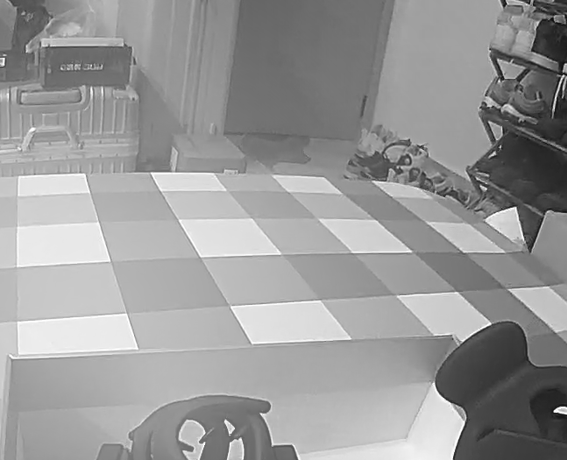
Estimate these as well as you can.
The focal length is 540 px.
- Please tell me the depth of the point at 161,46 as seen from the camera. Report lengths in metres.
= 1.521
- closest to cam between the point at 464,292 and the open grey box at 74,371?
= open grey box at 74,371
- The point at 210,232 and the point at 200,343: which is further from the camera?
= point at 210,232
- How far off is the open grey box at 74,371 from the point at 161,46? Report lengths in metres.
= 1.510
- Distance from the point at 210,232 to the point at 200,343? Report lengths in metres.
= 0.146
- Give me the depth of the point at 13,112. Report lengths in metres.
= 1.230
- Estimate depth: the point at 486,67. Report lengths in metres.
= 1.926
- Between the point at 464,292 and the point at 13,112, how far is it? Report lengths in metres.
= 1.207
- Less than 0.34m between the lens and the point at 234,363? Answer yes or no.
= yes
